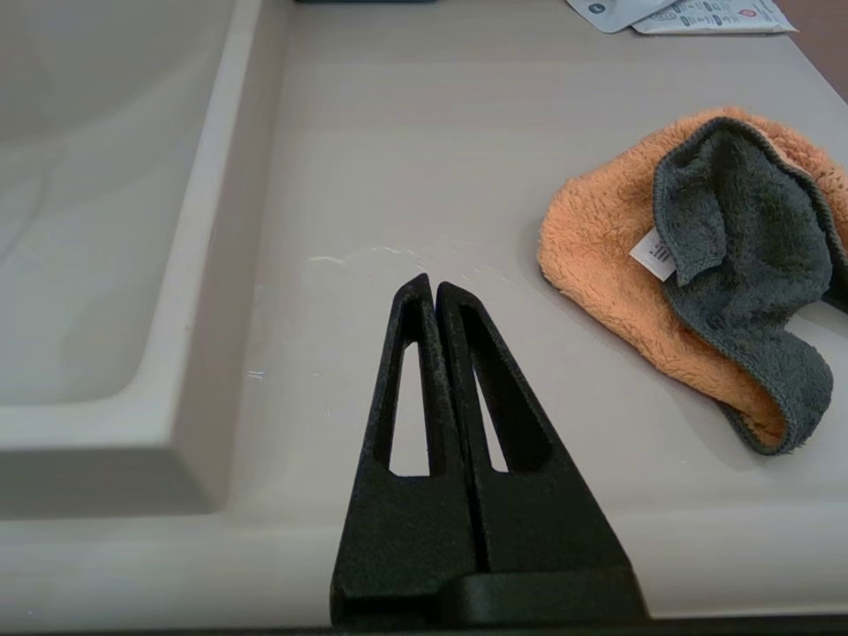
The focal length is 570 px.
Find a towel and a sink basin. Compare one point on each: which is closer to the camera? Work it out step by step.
Towel: at (774, 237), depth ≈ 24.3 cm
Sink basin: at (32, 126), depth ≈ 38.7 cm
Compare the depths: 24.3 < 38.7
Closer to the camera: towel
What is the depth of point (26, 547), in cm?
20.7
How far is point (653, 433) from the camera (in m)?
0.23
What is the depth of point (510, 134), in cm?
32.1
